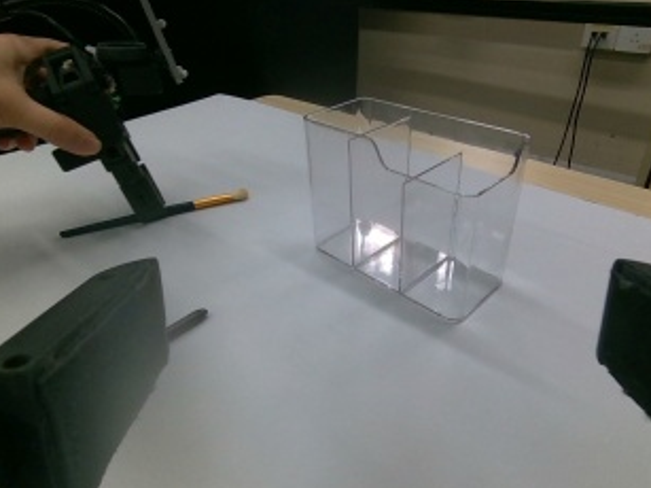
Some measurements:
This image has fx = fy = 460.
(1) Compared with the brush at (x=208, y=202), is the spot at (x=624, y=247) closer to the camera? Answer in JSON.
Solution: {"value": true}
(2) distance from camera to the spot at (x=102, y=155) (centimeters)? Answer in JSON.
Solution: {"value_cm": 33.6}
(3) In three-dimensional space, how far apart are the brush at (x=208, y=202) and the spot at (x=391, y=353) (centimeters)? Answer in JSON.
Solution: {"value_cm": 23.2}
(4) Determine whether the spot at (x=34, y=138) is located at a distance greater than 20cm from the camera. Answer in JSON.
Solution: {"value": true}
(5) Quick one: depth of the spot at (x=302, y=325) (centimeters)? Answer in JSON.
Solution: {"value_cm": 28.0}
(6) Please tell me whether the spot at (x=482, y=366) or the spot at (x=321, y=465) is farther from the camera. Answer in JSON.
Solution: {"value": "spot at (x=482, y=366)"}
(7) Distance of the spot at (x=391, y=353) from the lens (centimeters)? Answer in JSON.
Solution: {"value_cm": 25.7}
